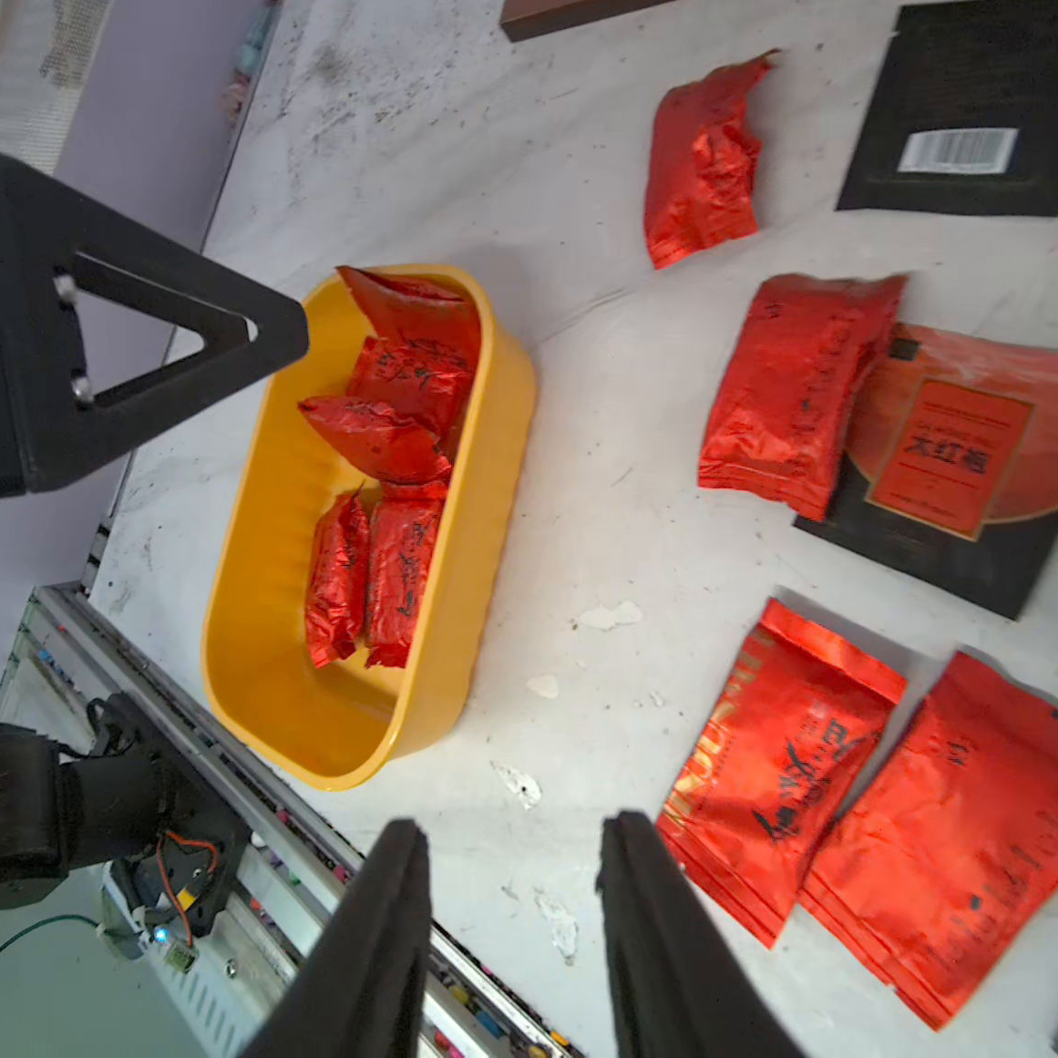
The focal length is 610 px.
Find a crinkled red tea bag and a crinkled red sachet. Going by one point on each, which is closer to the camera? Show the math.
Crinkled red tea bag: at (334, 615), depth ≈ 34.4 cm
Crinkled red sachet: at (705, 144), depth ≈ 27.7 cm
Compare the depths: 27.7 < 34.4
Closer: crinkled red sachet
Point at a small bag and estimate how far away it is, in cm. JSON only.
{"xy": [808, 699], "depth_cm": 22.9}
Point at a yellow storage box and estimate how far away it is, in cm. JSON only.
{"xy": [341, 718], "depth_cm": 35.4}
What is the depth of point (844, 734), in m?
0.221
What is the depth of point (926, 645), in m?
0.226
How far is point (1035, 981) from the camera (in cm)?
19.4
